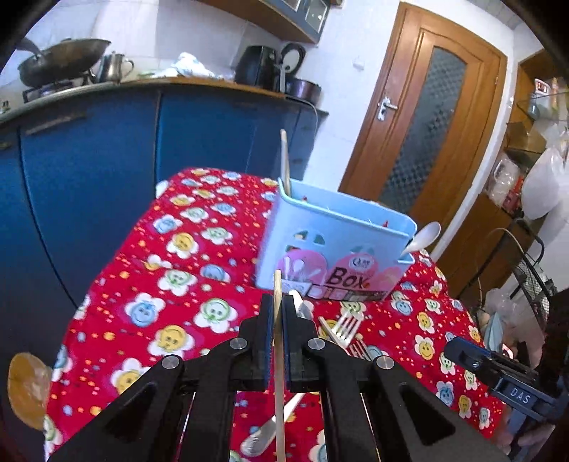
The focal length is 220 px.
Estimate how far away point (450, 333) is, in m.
0.24
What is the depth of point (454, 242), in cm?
112.4
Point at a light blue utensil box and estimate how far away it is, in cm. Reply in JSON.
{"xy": [336, 246], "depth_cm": 20.9}
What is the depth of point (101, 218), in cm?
44.0
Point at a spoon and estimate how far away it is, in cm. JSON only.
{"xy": [429, 233], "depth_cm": 24.9}
